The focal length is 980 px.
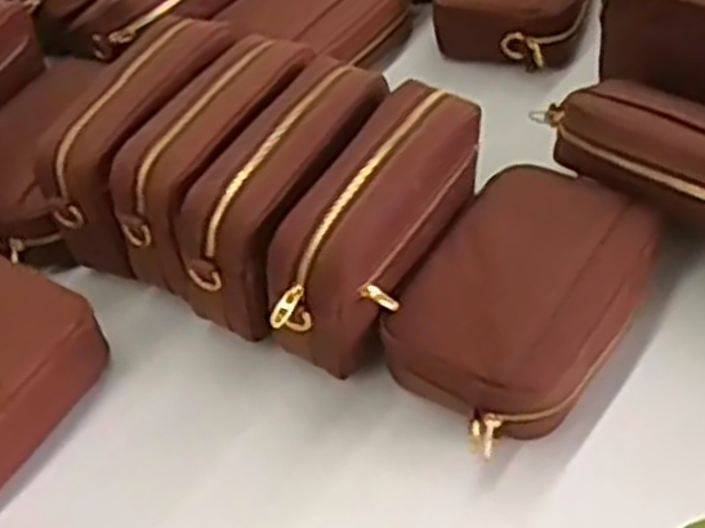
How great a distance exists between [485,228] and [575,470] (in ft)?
0.536

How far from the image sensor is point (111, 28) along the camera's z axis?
0.798m

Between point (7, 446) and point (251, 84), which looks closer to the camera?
point (7, 446)

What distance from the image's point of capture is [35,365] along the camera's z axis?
0.609 metres

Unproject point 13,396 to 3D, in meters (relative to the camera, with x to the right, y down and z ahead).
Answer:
(-0.205, 0.080, 0.598)

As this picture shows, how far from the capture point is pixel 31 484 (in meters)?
0.643

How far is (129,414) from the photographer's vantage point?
659mm

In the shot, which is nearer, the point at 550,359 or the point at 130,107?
the point at 550,359

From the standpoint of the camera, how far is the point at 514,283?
0.592m

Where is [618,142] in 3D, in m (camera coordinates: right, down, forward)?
(0.174, -0.080, 0.637)

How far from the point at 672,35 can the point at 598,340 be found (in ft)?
0.826

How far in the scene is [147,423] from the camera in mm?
656

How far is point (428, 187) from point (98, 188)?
217 mm

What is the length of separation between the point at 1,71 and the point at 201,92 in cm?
20.4

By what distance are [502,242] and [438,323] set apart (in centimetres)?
7.3

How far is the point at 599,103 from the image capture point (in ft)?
2.139

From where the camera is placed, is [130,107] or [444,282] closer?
[444,282]

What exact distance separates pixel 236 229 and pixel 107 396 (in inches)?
6.45

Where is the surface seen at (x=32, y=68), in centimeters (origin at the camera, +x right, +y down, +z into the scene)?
(-25.9, -15.8, 79.9)

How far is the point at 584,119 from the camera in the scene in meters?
0.654

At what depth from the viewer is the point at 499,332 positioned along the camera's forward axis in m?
0.571
